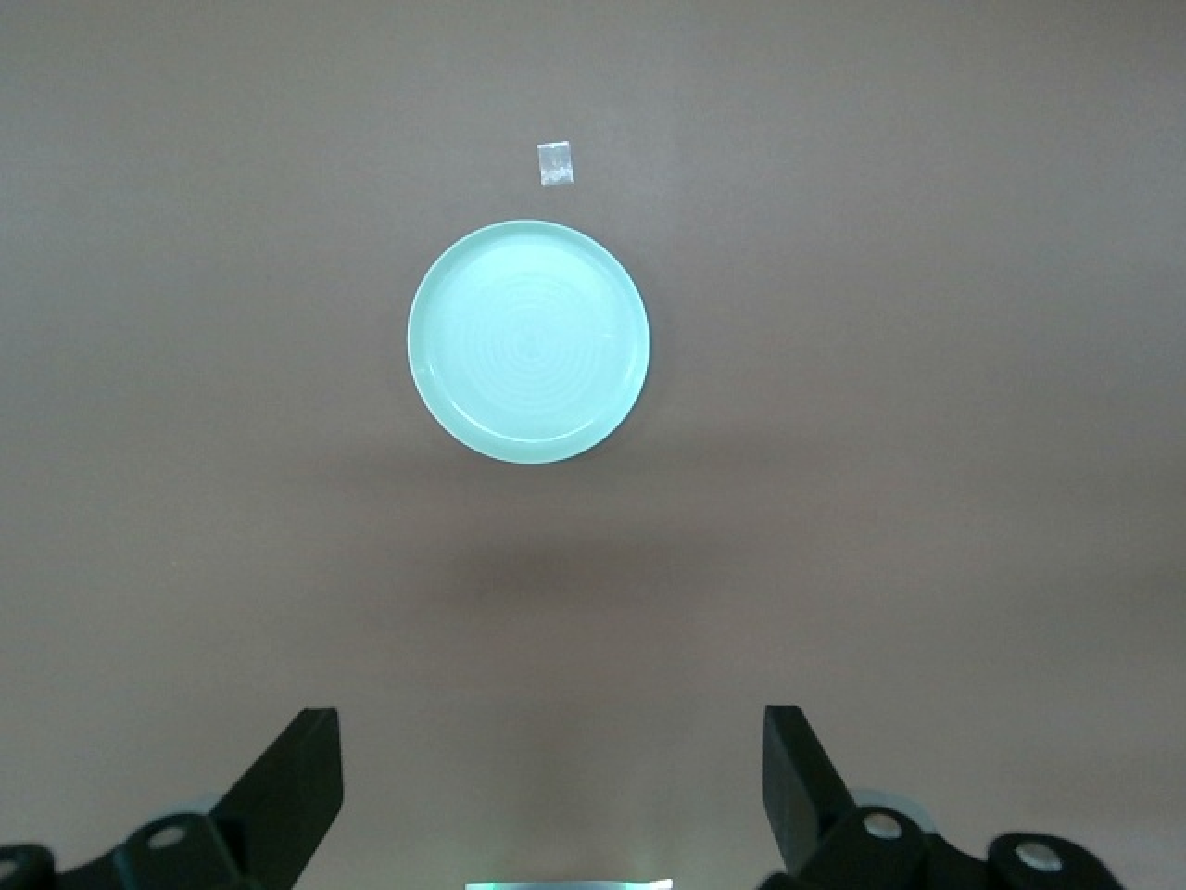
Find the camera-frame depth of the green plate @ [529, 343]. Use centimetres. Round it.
Roughly 56 centimetres from the viewpoint.
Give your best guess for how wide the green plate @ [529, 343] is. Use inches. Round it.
About 7 inches, judging by the image.
